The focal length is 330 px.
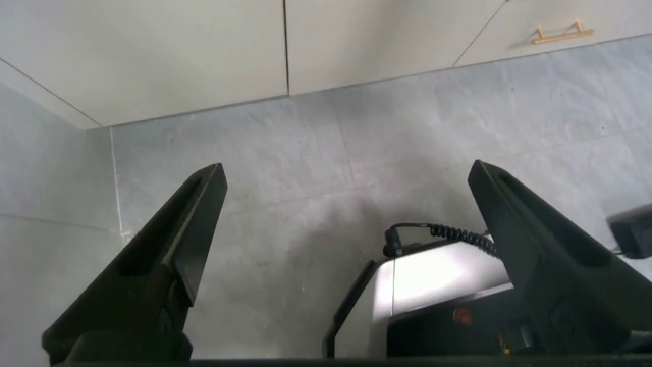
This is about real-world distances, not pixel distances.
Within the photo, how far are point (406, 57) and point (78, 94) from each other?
0.615m

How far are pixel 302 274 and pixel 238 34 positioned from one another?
1.673 feet

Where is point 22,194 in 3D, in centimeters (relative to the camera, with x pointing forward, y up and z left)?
(49.9, -1.0, 45.7)

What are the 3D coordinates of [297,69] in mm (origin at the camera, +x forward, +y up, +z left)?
(651, 230, 52)

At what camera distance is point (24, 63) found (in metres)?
0.470

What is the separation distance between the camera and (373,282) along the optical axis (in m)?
0.545

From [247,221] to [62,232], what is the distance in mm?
345

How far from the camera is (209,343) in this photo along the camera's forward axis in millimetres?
718

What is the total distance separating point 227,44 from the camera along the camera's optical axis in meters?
0.531

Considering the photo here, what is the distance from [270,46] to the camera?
0.562m

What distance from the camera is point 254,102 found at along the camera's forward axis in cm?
83.7

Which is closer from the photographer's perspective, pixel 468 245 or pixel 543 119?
pixel 468 245

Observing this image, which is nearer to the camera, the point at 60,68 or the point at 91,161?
the point at 60,68

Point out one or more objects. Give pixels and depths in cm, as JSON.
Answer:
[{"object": "low drawer handle", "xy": [555, 33], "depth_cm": 72.6}, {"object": "grey tiled floor", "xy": [305, 153], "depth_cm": 82.9}]

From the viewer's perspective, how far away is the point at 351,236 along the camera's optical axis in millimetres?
794

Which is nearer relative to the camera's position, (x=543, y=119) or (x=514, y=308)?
(x=514, y=308)

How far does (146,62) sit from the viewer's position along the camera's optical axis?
1.729 ft

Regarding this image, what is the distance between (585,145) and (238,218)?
3.082ft
